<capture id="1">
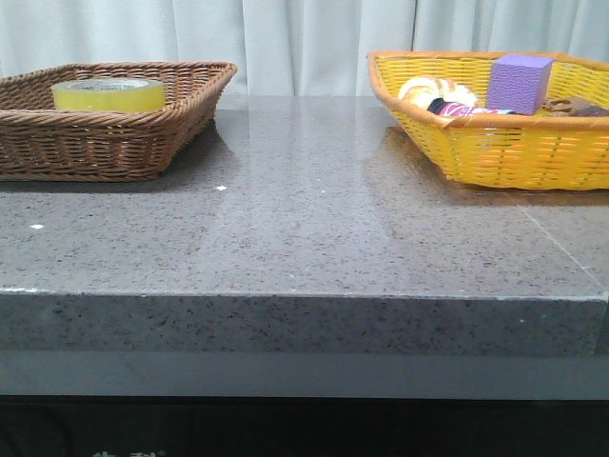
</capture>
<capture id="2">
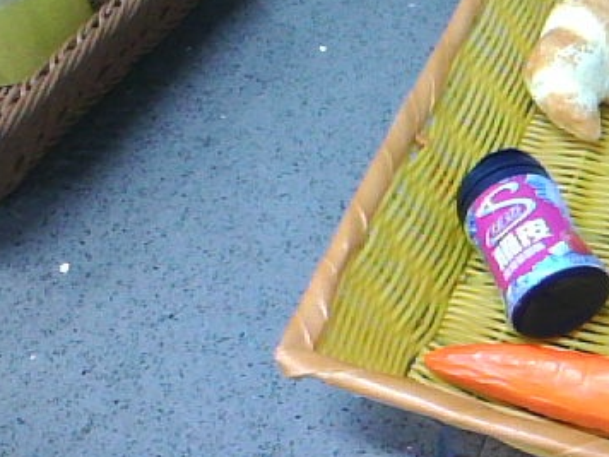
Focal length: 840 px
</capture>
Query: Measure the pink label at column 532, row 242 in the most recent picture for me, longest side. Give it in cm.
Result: 8.8 cm
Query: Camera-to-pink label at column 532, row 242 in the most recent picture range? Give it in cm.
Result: 35.8 cm
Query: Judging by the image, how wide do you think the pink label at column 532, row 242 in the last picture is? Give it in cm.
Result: 4.2 cm
